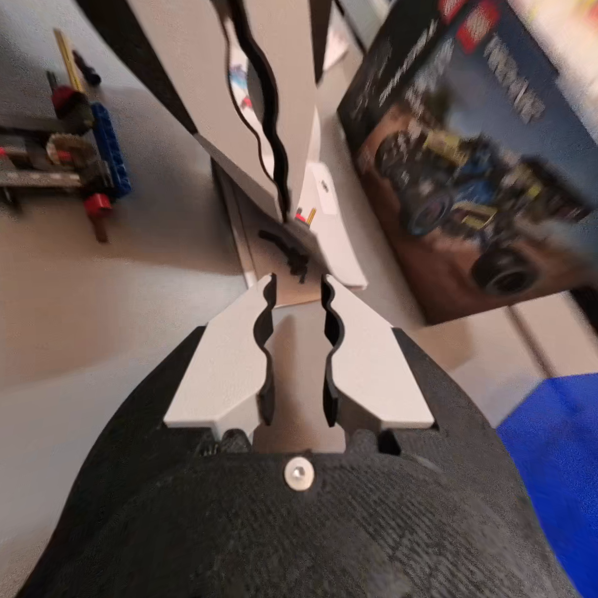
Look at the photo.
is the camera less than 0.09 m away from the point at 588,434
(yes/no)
No

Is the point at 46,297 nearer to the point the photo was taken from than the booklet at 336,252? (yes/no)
Yes

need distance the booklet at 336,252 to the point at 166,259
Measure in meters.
0.116

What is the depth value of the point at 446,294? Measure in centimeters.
21.1

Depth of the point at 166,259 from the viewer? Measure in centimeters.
15.9

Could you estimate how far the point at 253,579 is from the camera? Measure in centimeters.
3.8

